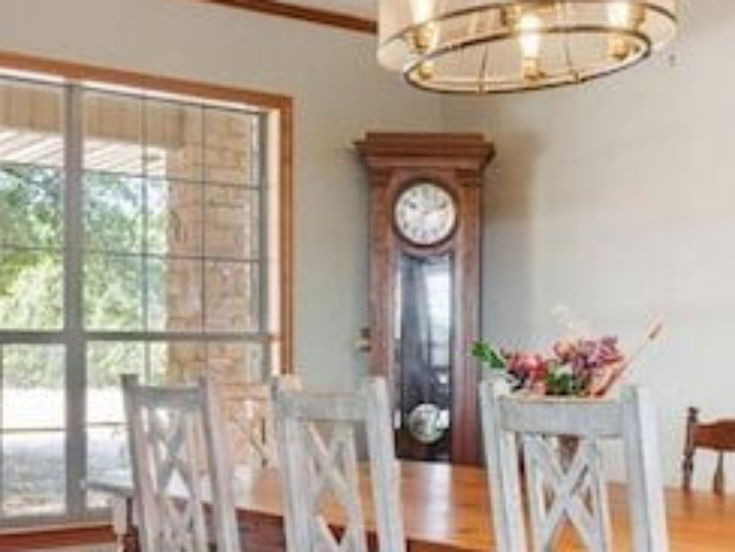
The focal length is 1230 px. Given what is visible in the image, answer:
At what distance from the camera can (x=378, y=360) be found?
203 inches

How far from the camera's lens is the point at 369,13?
546 cm

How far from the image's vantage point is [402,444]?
16.9ft

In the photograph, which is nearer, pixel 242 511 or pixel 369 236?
pixel 242 511

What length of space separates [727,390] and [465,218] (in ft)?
4.54

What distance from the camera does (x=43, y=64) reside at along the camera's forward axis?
4.84 meters

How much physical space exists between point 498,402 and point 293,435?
2.29 ft

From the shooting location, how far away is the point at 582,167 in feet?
16.5

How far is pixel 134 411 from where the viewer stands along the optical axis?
10.5 feet

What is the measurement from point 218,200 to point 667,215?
187cm

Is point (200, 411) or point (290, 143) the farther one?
point (290, 143)

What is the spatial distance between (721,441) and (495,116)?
2.63 metres

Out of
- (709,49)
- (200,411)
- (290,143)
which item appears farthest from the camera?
(290,143)

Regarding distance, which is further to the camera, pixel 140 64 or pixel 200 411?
pixel 140 64

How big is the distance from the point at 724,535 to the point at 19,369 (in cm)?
315

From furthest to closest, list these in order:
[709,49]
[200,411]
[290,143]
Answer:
[290,143], [709,49], [200,411]

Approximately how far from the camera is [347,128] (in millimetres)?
5522

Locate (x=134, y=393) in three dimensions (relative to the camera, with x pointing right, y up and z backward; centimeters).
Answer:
(-57, -30, -317)

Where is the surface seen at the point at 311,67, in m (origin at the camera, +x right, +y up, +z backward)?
(-0.22, 0.89, -5.45)

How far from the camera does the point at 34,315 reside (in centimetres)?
483

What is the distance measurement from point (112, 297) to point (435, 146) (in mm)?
1422

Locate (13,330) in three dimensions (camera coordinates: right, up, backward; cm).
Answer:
(-129, -21, -478)

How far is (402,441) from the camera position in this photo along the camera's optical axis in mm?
5134
